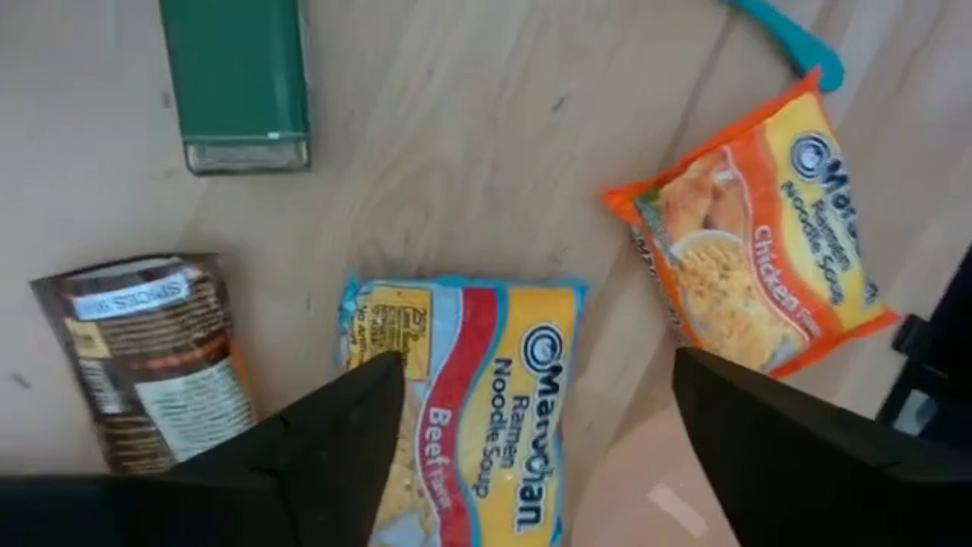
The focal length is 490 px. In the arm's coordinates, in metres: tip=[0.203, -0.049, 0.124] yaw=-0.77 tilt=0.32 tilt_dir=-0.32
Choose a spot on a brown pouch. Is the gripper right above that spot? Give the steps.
Brown pouch: pixel (145, 357)
Spot straight below the gripper: (432, 264)
Gap right in the image ≈ -0.117 m
Gap up in the image ≈ -0.027 m
Image right, in the arm's axes = (cos(yaw), sin(yaw)) = (cos(-0.77), sin(-0.77)) = (0.718, -0.696)
Image up, in the arm's axes = (-sin(yaw), cos(yaw)) = (0.696, 0.718)
Move = gap right * image right + gap up * image up = -0.117 * (0.718, -0.696) + (-0.027) * (0.696, 0.718) = (-0.103, 0.062) m
Goal = tip + move = (0.203, -0.049) + (-0.103, 0.062) = (0.100, 0.013) m
Length of the move = sqrt((-0.103)^2 + 0.062^2) = 0.120 m
Lined up (within 0.02 m)? 0.120 >= 0.02, so no
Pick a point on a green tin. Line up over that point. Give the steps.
Green tin: pixel (236, 76)
Spot straight below the gripper: (432, 264)
Gap right in the image ≈ -0.070 m
Gap up in the image ≈ 0.074 m
Image right, in the arm's axes = (cos(yaw), sin(yaw)) = (cos(-0.77), sin(-0.77)) = (0.718, -0.696)
Image up, in the arm's axes = (-sin(yaw), cos(yaw)) = (0.696, 0.718)
Move = gap right * image right + gap up * image up = -0.070 * (0.718, -0.696) + 0.074 * (0.696, 0.718) = (0.001, 0.102) m
Goal = tip + move = (0.203, -0.049) + (0.001, 0.102) = (0.204, 0.053) m
Length of the move = sqrt(0.001^2 + 0.102^2) = 0.102 m
Lined up before the move (within 0.02 m)? 0.102 >= 0.02, so no
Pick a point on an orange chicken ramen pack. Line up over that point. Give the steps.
Orange chicken ramen pack: pixel (760, 228)
Spot straight below the gripper: (432, 264)
Gap right in the image ≈ 0.151 m
Gap up in the image ≈ 0.015 m
Image right, in the arm's axes = (cos(yaw), sin(yaw)) = (cos(-0.77), sin(-0.77)) = (0.718, -0.696)
Image up, in the arm's axes = (-sin(yaw), cos(yaw)) = (0.696, 0.718)
Move = gap right * image right + gap up * image up = 0.151 * (0.718, -0.696) + 0.015 * (0.696, 0.718) = (0.119, -0.094) m
Goal = tip + move = (0.203, -0.049) + (0.119, -0.094) = (0.322, -0.143) m
Length of the move = sqrt(0.119^2 + (-0.094)^2) = 0.152 m
Lined up before the move (within 0.02 m)? 0.152 >= 0.02, so no
